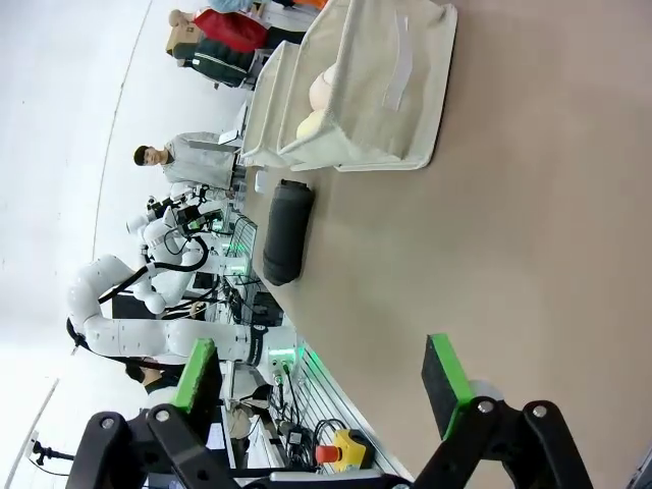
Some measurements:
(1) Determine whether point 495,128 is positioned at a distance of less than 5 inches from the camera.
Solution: Nope.
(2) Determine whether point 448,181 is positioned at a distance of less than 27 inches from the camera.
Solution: Yep.
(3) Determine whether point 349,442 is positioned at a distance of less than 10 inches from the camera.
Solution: Nope.
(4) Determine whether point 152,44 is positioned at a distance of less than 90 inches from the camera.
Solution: Nope.
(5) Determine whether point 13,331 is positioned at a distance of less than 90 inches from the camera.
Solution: Nope.
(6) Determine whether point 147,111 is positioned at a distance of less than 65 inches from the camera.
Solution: Nope.
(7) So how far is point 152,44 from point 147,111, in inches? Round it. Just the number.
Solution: 36
